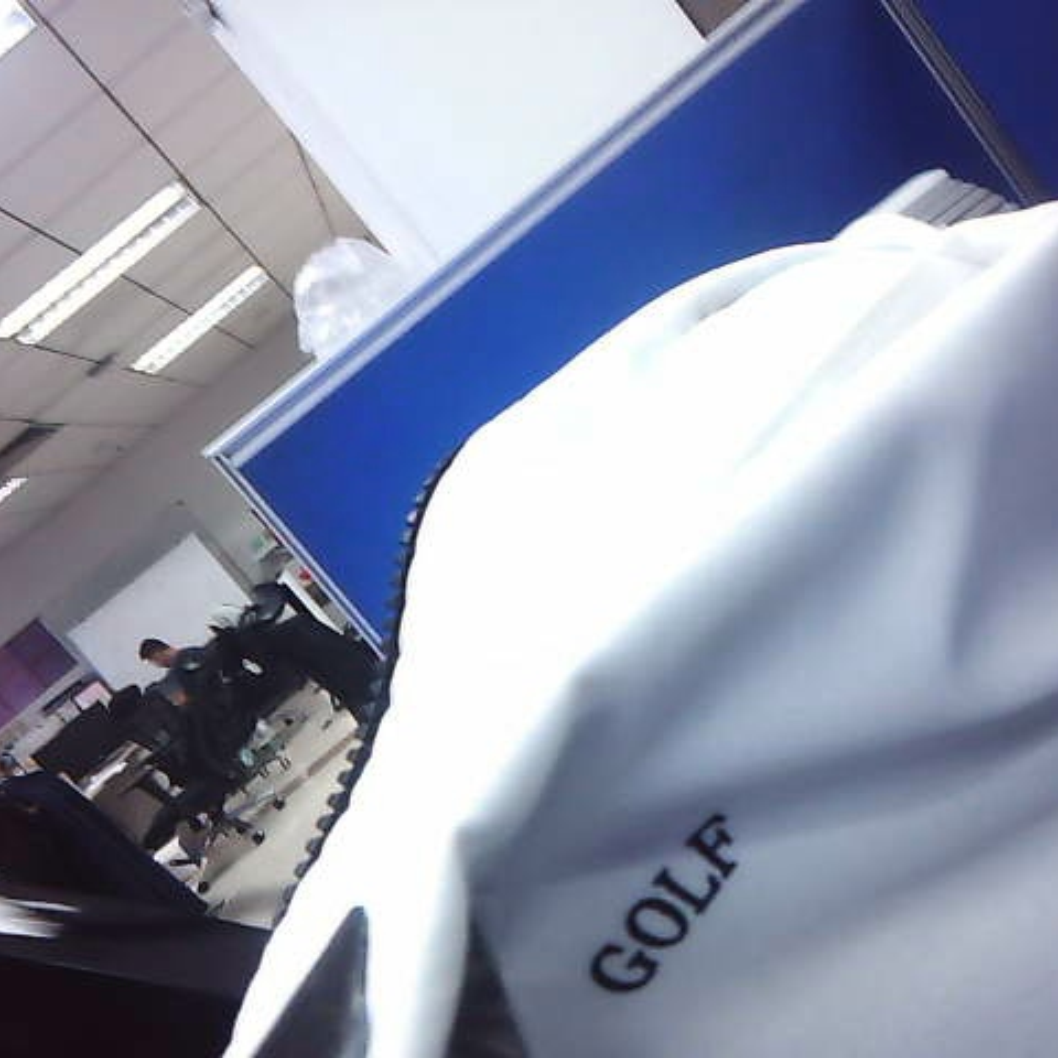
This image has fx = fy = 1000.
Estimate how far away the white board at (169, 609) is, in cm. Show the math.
Real span ≈ 65.0 cm
Opposite edges: (95, 669), (222, 567)
Apparent span = sqrt((222 - 95)^2 + (669 - 567)^2) = 163 px
Depth = focal length * real span / apparent span = 1000 * 65.0 / 163 = 398.8 cm
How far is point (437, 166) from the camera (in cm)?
170.5
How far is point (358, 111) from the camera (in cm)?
171.3
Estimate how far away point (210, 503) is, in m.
4.204
